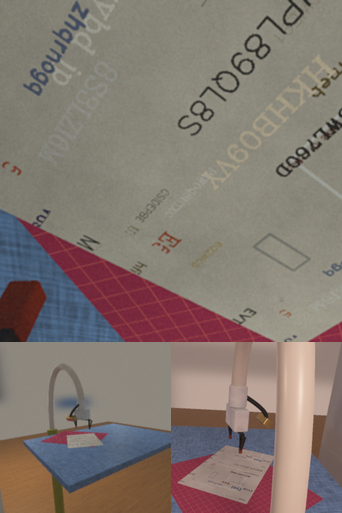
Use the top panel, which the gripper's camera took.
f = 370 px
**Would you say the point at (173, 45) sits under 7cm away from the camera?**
nope

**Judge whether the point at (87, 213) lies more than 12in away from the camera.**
nope

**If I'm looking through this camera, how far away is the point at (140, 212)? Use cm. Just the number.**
19.8

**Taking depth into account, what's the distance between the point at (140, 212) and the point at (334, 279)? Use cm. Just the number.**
12.6

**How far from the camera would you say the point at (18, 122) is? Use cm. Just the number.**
17.4

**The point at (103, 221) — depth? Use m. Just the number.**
0.204

